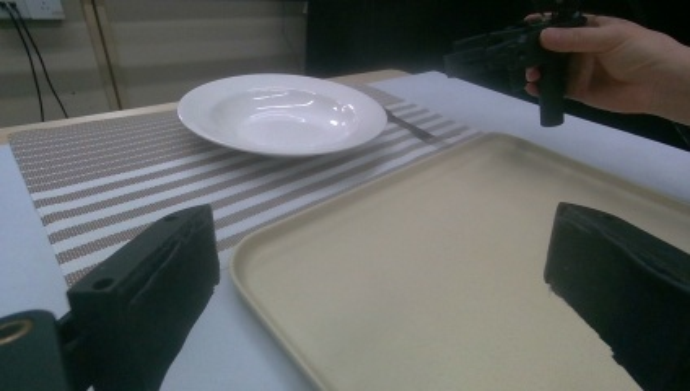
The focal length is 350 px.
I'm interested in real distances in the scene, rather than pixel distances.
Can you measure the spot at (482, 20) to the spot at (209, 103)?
approx. 879mm
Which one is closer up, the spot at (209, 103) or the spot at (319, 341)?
the spot at (319, 341)
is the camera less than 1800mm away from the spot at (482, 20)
yes
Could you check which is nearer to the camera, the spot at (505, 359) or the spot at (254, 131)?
the spot at (505, 359)
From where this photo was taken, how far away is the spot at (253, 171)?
approx. 327mm
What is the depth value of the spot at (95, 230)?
approx. 243mm
